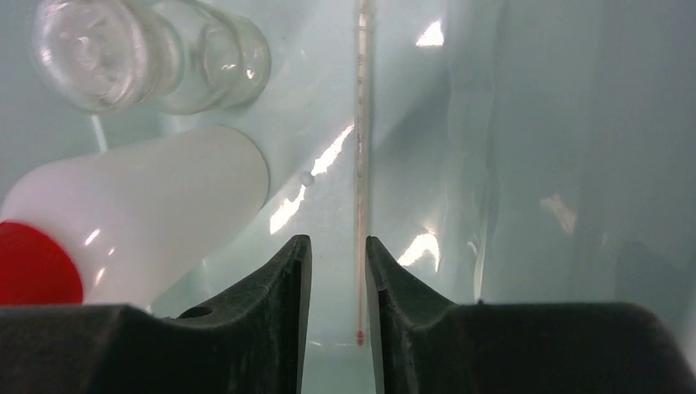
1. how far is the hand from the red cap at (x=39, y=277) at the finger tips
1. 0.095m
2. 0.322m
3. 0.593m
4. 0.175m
1
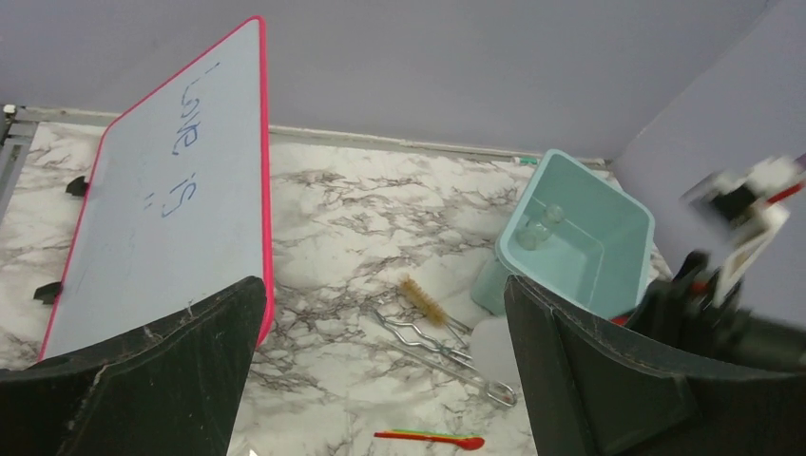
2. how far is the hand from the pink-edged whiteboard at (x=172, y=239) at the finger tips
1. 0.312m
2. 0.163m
1
